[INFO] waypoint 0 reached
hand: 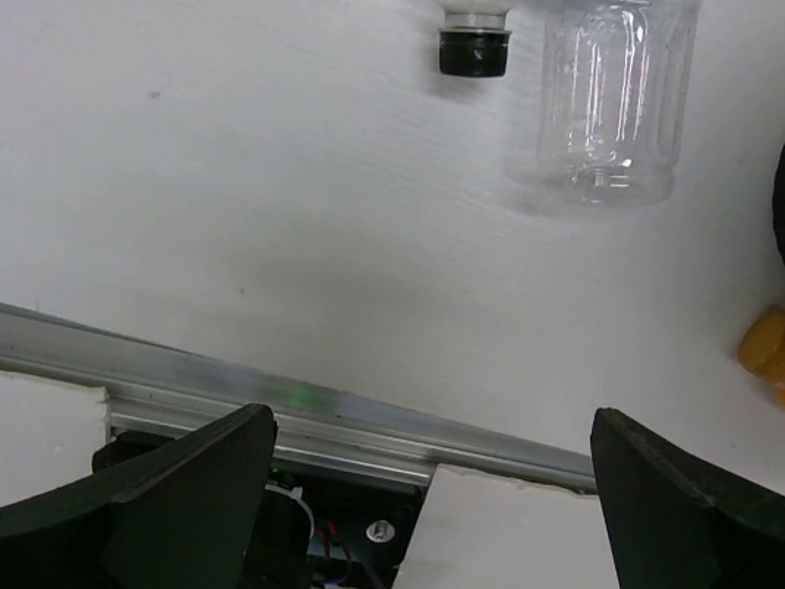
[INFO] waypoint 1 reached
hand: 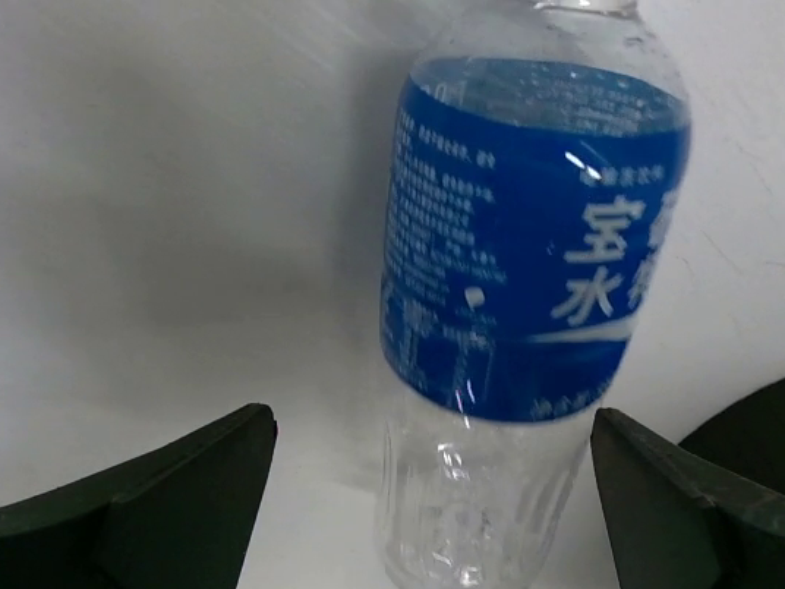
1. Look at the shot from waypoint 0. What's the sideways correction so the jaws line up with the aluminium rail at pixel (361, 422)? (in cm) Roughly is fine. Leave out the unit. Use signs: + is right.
-5
